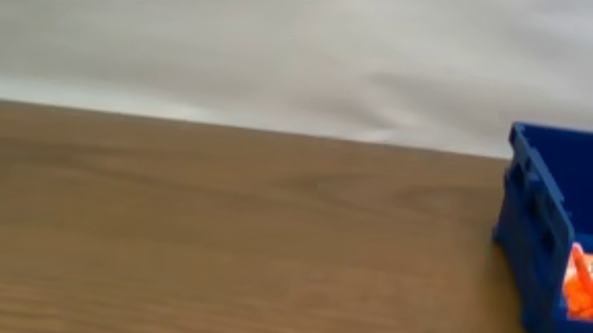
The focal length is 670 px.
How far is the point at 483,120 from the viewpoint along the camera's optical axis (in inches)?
23.04

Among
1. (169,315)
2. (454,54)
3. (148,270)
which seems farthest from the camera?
(454,54)

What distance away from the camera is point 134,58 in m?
0.59

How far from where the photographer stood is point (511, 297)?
1.365ft

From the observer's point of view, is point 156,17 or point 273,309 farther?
point 156,17

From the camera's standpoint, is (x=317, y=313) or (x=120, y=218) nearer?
(x=317, y=313)

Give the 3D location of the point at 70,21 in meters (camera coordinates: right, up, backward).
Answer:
(-0.192, 0.121, -0.586)

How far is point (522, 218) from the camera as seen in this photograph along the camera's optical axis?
1.368 feet

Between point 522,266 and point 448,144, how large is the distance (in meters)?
0.21

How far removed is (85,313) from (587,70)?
1.434 feet

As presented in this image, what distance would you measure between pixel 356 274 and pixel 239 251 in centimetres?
7.9

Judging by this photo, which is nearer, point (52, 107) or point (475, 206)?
point (475, 206)

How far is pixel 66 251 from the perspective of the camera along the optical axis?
0.42 meters

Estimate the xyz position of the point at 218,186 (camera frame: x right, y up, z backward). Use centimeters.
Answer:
(-6.0, -1.6, -51.8)

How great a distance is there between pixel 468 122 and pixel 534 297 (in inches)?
9.45

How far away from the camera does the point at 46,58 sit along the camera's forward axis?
60.4 cm

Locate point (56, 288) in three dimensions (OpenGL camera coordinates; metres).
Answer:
(-0.141, -0.072, -0.387)

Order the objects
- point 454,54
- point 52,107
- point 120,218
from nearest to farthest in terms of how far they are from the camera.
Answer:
1. point 120,218
2. point 454,54
3. point 52,107

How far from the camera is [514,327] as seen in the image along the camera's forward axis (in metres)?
0.39

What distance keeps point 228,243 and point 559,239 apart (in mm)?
210

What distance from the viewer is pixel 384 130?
600mm

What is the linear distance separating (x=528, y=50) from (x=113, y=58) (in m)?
0.35

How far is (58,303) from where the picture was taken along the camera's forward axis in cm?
37.6
